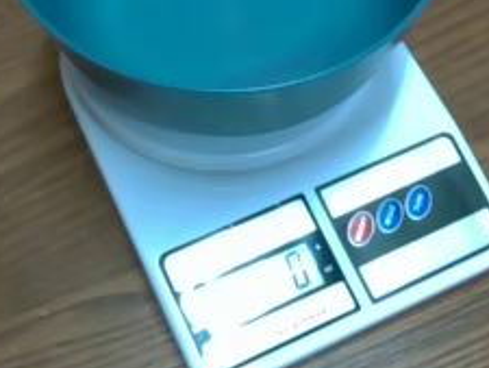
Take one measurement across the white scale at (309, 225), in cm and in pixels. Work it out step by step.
Physical size ≈ 15.1 cm
Edge pixels: (129, 234), (433, 88)
Apparent size = √((433 − 129)² + (234 − 88)²) = 337 px
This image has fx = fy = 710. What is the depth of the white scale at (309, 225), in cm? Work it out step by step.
Distance = focal length × physical size / apparent size = 710 × 15.1 / 337 = 31.8 cm
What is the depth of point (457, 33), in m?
0.36
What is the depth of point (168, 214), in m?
0.30
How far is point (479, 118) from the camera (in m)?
0.34
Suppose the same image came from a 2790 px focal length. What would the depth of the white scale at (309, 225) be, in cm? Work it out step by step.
Distance = focal length × physical size / apparent size = 2790 × 15.1 / 337 = 125.0 cm
